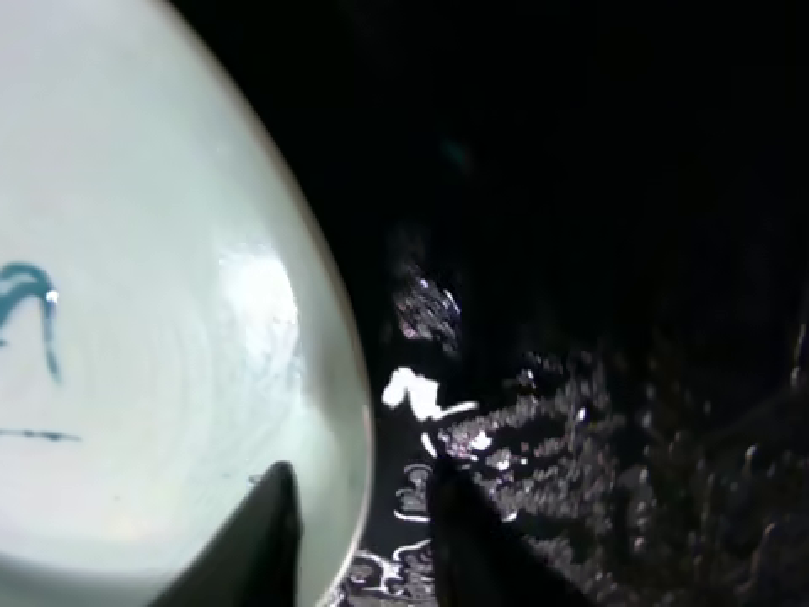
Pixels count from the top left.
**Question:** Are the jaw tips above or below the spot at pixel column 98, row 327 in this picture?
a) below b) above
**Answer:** a

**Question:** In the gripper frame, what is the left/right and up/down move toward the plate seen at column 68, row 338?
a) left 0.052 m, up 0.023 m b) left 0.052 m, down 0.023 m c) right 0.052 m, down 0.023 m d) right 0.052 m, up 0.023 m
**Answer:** a

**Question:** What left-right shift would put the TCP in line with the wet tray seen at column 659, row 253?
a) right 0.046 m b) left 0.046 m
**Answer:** a

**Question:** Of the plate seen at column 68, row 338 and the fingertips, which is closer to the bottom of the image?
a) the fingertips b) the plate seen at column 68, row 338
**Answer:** a

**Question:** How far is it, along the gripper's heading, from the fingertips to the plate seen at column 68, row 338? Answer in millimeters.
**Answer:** 18 mm

